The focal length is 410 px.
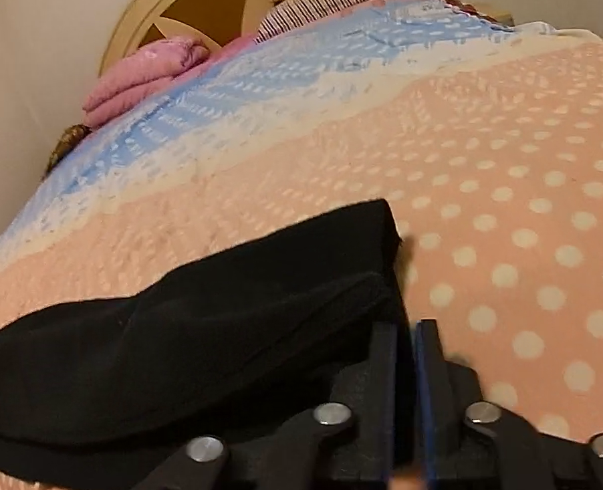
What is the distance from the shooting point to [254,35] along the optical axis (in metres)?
1.71

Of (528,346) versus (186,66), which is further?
(186,66)

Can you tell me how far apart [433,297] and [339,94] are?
43.2cm

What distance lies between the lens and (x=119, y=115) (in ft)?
5.36

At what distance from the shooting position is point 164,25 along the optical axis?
1.79 meters

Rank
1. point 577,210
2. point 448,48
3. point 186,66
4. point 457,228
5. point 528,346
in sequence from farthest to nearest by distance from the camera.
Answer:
point 186,66 > point 448,48 > point 457,228 > point 577,210 > point 528,346

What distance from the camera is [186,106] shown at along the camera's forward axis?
101.7cm

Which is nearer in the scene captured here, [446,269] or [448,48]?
[446,269]

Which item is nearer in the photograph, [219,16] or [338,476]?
[338,476]

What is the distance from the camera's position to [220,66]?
1333 mm

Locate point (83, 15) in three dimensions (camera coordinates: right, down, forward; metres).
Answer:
(-1.314, -1.214, 1.812)

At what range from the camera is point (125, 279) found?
1.238ft

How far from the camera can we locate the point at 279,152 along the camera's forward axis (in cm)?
45.6

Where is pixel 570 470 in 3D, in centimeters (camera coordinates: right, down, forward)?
(4.6, 4.3, 5.5)

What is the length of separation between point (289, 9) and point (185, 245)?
1.48 m

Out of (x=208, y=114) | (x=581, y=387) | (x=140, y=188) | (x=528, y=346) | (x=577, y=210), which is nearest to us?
(x=581, y=387)

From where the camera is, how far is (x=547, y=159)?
0.18 meters

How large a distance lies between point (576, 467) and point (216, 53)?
2.01 metres

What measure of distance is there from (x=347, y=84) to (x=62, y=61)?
7.434 feet

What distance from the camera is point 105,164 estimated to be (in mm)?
949

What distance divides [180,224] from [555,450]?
1.324ft

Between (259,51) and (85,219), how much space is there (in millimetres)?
855

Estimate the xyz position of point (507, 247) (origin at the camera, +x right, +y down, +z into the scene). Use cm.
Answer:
(8.3, 0.2, 15.2)
